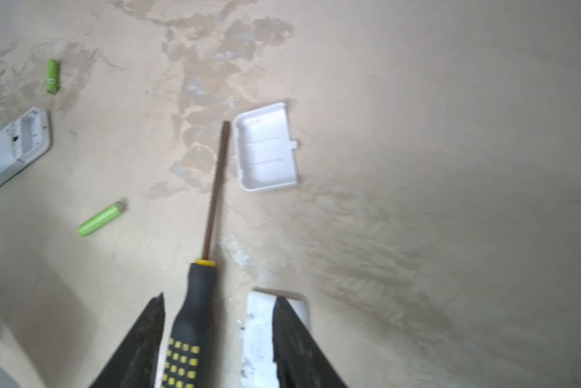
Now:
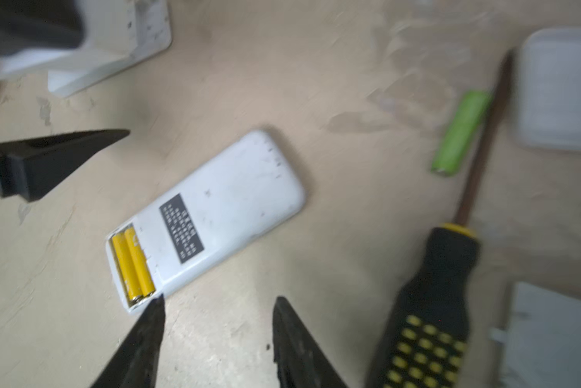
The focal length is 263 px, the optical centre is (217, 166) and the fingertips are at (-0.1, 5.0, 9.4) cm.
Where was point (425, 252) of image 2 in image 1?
[187, 284]
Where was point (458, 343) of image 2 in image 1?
[195, 349]
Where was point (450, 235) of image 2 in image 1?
[199, 268]
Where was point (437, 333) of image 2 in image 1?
[182, 345]
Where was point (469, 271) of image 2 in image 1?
[214, 291]
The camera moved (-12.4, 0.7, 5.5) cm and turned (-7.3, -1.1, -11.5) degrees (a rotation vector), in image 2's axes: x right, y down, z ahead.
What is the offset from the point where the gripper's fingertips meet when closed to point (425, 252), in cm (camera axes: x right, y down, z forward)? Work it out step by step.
In image 1: (187, 284)
Lens distortion: small
Without the rotation = (187, 284) rotated by (7.3, 1.1, 11.5) degrees = (175, 238)
Parallax in x = 175 - 425 = -250 px
Pixels from centre = 175 - 217 = -42 px
Depth = (focal length × move right - pixels from centre × move ahead) / parallax = (263 × (-12.4) - (-42) × 5.5) / (-250) = (-3261.2 - (-231)) / (-250) = -3030.2 / (-250) = 12.1 cm
Right of the camera ≈ 9.6 cm
Down from the camera ≈ 3.7 cm
Offset = (right, down, depth) - fingertips = (9.6, 3.7, 12.1) - (-0.1, 5.0, 9.4) = (9.7, -1.3, 2.7) cm
If I closed now, would that point be between the fingertips? no
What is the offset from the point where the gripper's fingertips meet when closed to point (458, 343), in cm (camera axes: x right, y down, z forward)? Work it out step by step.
In image 1: (195, 349)
Lens distortion: small
Without the rotation = (195, 349) rotated by (7.3, 1.1, 11.5) degrees = (171, 296)
Parallax in x = 171 - 458 = -287 px
Pixels from centre = 171 - 217 = -46 px
Depth = (focal length × move right - pixels from centre × move ahead) / parallax = (263 × (-12.4) - (-46) × 5.5) / (-287) = (-3261.2 - (-253)) / (-287) = -3008.2 / (-287) = 10.5 cm
Right of the camera ≈ 9.7 cm
Down from the camera ≈ 6.7 cm
Offset = (right, down, depth) - fingertips = (9.7, 6.7, 10.5) - (-0.1, 5.0, 9.4) = (9.8, 1.7, 1.1) cm
If I closed now, would that point be between the fingertips? no
